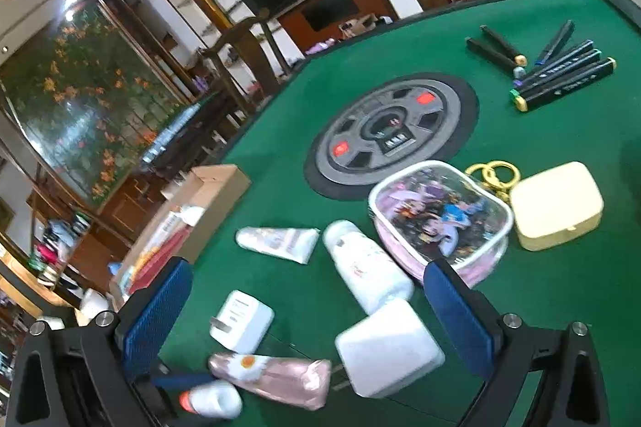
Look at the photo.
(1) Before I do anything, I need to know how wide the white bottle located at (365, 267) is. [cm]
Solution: 3.2 centimeters
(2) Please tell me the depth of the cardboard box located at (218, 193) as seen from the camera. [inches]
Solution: 15.4 inches
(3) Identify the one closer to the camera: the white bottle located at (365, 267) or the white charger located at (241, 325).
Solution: the white bottle
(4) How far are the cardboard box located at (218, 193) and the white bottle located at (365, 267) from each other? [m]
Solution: 0.278 meters
